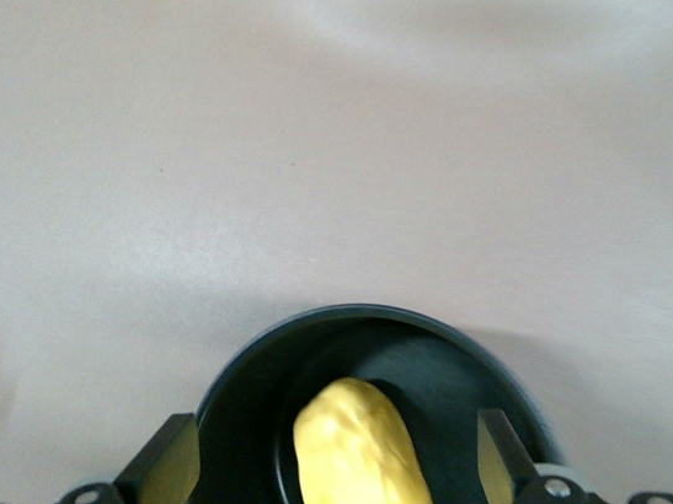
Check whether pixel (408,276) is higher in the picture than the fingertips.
yes

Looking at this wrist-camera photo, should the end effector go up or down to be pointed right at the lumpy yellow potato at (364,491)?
down

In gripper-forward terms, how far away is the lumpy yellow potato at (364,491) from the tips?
5.1 cm

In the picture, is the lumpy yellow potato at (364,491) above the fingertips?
no

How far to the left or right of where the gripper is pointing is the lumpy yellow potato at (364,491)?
0.9 cm to the right

